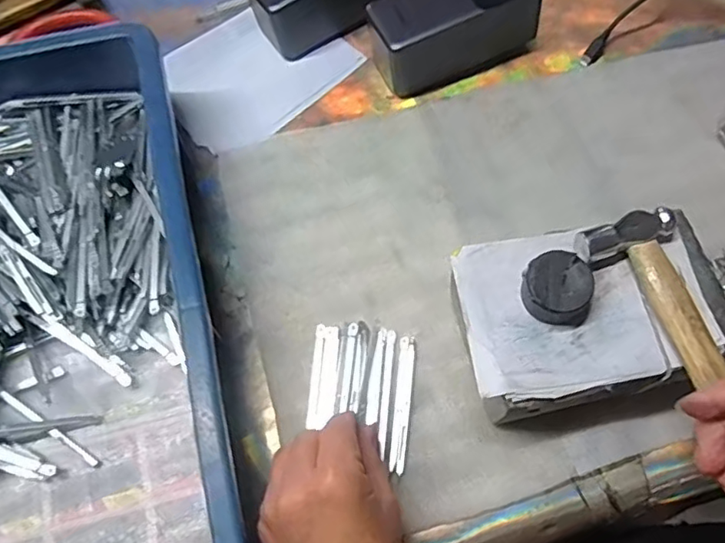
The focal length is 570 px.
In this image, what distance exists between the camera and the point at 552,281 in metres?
0.313

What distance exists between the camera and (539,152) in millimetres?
442

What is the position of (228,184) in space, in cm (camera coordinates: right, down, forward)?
(-9.6, -6.2, 44.9)

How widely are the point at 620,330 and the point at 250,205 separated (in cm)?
27.4

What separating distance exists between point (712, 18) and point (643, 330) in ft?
1.075

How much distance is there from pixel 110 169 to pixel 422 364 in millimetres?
239

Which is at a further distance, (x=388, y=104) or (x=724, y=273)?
(x=388, y=104)

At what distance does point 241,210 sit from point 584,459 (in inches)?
11.68

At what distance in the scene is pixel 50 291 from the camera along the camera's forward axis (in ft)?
1.279

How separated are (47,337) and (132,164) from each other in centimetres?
12.6

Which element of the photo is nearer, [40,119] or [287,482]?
[287,482]

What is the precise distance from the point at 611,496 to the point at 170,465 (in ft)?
0.916

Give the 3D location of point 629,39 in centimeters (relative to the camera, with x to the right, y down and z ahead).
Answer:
(22.7, -19.5, 48.6)

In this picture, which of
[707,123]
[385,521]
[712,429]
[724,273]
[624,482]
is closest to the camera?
[712,429]

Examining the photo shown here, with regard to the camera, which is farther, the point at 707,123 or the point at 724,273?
the point at 707,123

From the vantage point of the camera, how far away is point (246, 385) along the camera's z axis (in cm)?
38.2

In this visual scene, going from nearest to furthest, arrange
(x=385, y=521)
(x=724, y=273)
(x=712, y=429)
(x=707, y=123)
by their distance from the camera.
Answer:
1. (x=712, y=429)
2. (x=385, y=521)
3. (x=724, y=273)
4. (x=707, y=123)

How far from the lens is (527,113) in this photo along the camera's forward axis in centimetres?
45.9

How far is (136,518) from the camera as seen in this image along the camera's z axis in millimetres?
352

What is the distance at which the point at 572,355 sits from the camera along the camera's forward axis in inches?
12.34

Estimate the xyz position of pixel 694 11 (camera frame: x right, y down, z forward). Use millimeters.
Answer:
(287, -223, 490)

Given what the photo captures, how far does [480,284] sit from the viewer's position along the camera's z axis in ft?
1.103

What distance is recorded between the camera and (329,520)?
0.263 metres
